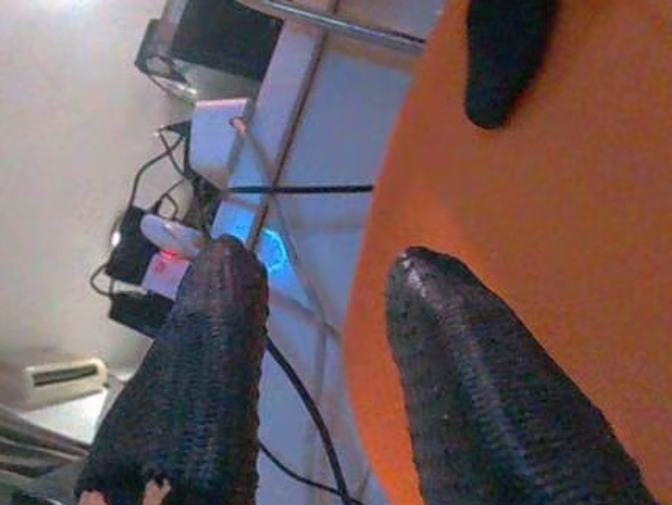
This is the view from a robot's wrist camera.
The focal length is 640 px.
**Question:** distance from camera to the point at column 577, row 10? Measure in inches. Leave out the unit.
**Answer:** 8.0

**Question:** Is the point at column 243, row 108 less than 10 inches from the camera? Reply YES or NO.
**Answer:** NO

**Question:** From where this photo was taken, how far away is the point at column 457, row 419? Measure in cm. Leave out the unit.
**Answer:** 7.2

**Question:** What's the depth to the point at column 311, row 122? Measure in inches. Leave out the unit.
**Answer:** 23.3

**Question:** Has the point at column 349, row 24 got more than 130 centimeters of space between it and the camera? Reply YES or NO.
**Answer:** NO

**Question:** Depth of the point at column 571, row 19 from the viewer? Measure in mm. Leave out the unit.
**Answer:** 207

